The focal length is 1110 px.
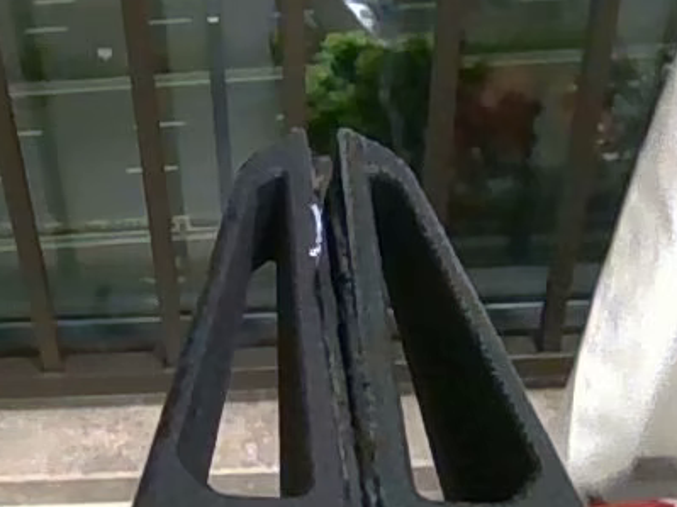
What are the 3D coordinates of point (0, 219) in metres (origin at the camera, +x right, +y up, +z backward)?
(-0.332, 0.034, -1.049)

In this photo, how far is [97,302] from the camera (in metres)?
1.13

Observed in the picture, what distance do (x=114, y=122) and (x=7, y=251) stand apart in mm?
193

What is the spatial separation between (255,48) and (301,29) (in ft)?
0.15

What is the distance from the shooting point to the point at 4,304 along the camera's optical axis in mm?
1117

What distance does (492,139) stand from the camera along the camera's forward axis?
1038 mm

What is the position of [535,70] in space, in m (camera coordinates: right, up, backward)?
(0.170, 0.163, -0.993)

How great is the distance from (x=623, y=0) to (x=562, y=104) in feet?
0.36

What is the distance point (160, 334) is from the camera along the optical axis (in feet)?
3.73

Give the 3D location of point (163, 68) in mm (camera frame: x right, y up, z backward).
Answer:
(-156, 163, -955)

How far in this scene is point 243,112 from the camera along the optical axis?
39.08 inches

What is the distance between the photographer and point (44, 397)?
3.784ft

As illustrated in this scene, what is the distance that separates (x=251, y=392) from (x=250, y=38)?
0.36 m

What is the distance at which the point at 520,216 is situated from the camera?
110.0cm

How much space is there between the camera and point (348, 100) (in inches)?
39.15

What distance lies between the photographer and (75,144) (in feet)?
3.29
